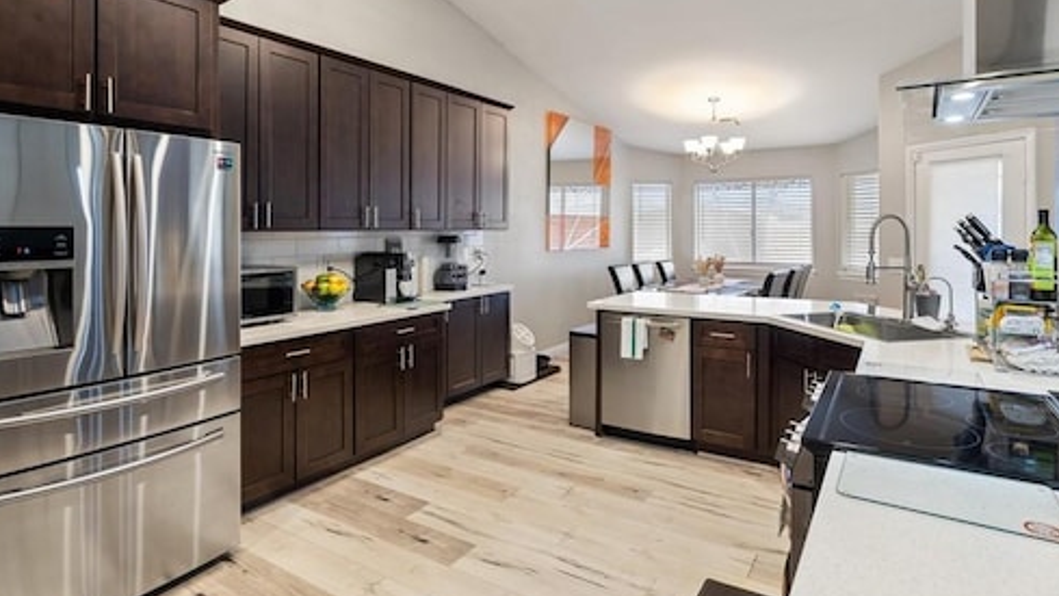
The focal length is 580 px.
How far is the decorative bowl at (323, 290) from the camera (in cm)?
347.9
